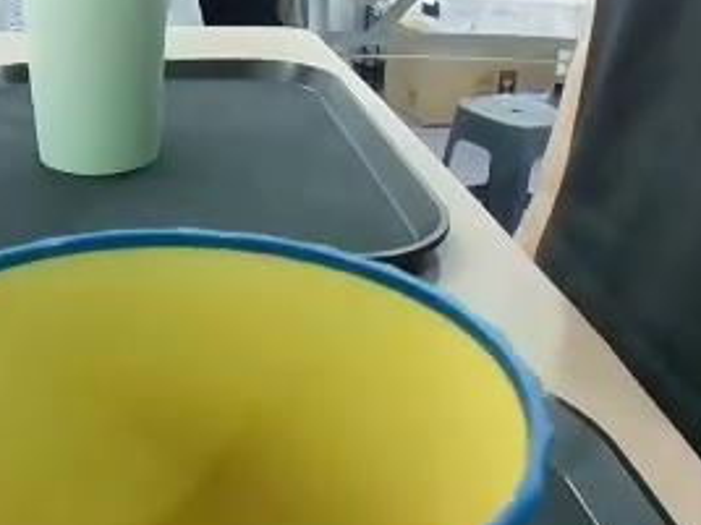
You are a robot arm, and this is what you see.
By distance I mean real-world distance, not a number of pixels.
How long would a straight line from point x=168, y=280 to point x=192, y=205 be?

335 millimeters

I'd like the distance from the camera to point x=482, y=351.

107 millimeters

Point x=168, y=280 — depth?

122 millimeters

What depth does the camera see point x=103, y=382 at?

124 millimeters

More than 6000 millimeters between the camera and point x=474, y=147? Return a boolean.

false

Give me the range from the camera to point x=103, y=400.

125 millimeters

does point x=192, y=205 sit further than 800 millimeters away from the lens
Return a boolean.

false

